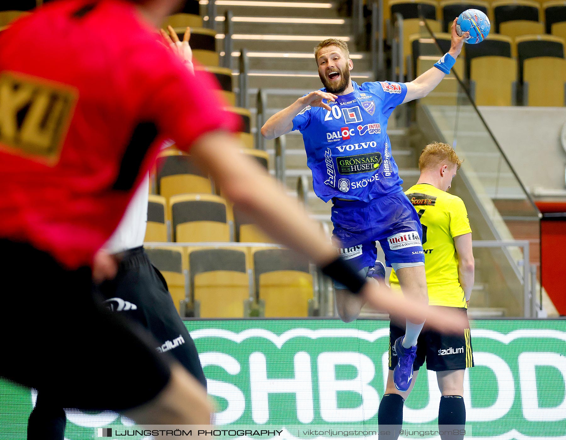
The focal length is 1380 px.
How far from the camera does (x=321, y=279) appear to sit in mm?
11672

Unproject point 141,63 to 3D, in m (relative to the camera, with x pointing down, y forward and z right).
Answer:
(-0.27, 2.35, -0.24)

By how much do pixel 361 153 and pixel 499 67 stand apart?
41.3 ft

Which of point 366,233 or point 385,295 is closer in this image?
point 385,295

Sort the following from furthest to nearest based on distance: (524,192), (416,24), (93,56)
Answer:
(416,24) > (524,192) > (93,56)

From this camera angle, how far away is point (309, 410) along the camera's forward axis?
9914 millimetres

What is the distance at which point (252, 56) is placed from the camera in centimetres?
2286

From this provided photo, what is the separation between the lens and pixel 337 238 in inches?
356

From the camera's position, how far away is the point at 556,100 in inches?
851

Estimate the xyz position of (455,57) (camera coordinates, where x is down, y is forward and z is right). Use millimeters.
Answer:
(-1114, 9461, 1179)

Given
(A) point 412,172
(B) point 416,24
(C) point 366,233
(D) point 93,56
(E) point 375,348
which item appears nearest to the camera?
(D) point 93,56

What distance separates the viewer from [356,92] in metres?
9.06

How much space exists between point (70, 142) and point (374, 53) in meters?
19.9

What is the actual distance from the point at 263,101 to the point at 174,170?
239cm

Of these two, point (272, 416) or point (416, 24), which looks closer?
point (272, 416)

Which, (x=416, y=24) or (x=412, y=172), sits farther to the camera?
(x=416, y=24)

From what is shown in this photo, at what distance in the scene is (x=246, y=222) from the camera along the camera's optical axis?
2.47m

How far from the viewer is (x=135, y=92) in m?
2.35

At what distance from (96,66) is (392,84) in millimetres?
6985

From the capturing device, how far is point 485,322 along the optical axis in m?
10.7

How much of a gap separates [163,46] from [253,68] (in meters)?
20.3

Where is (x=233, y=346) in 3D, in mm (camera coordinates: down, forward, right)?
(935, 10234, -369)

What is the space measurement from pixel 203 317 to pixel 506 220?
11.9ft
